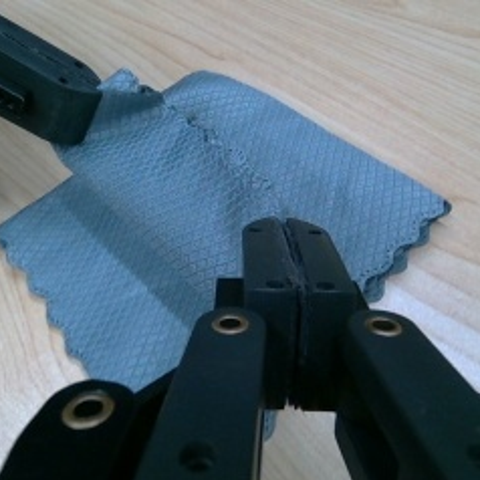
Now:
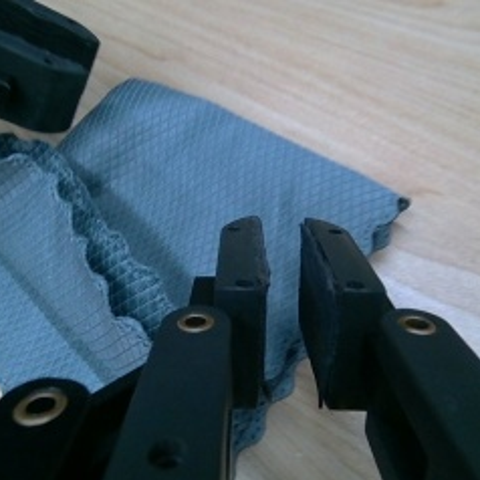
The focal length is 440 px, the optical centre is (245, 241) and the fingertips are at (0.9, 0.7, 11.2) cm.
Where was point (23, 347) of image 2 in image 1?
[85, 297]
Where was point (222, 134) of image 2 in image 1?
[285, 126]
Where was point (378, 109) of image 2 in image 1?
[420, 123]
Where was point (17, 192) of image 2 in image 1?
[96, 156]
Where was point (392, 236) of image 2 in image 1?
[430, 235]
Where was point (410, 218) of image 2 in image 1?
[448, 220]
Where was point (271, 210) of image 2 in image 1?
[327, 193]
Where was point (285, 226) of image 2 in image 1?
[340, 209]
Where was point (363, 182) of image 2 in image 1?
[412, 181]
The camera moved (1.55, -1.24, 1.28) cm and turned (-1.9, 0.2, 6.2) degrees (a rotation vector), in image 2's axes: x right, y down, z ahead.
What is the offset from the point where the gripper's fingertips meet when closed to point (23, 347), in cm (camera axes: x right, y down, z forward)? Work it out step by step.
In image 1: (85, 297)
Lens distortion: small
Without the rotation = (85, 297) rotated by (1.9, -0.2, -6.2) degrees = (90, 299)
Disparity in x = 90 - 23 = 67 px
Pixels from centre = 90 - 245 = -155 px
Depth = (focal length × move right - pixels from centre × move ahead) / disparity = (440 × 1.55 - (-155) × 1.28) / 67 = (682 - (-198.4)) / 67 = 880.4 / 67 = 13.1 cm
Right of the camera = (x - centre x) × depth / focal length = (23 - 245) × 13.1 / 440 = -6.6 cm
Down from the camera = (y - centre y) × depth / focal length = (347 - 241) × 13.1 / 440 = 3.2 cm
Offset = (right, down, depth) - fingertips = (-6.6, 3.2, 13.1) - (0.9, 0.7, 11.2) = (-7.5, 2.5, 1.9) cm
Would closing now pinch that exact spot? no
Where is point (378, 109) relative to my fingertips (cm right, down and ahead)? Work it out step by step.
In image 1: (420, 123)
Lens distortion: small
Without the rotation = (420, 123) rotated by (1.9, -0.2, -6.2) degrees = (405, 89)
Disparity in x = 405 - 378 = 27 px
Pixels from centre = 405 - 245 = 160 px
Depth = (focal length × move right - pixels from centre × move ahead) / disparity = (440 × 1.55 - 160 × 1.28) / 27 = (682 - 204.8) / 27 = 477.2 / 27 = 17.7 cm
Right of the camera = (x - centre x) × depth / focal length = (378 - 245) × 17.7 / 440 = 5.4 cm
Down from the camera = (y - centre y) × depth / focal length = (109 - 241) × 17.7 / 440 = -5.3 cm
Offset = (right, down, depth) - fingertips = (5.4, -5.3, 17.7) - (0.9, 0.7, 11.2) = (4.5, -6.0, 6.5) cm
Would closing now pinch that exact spot? no
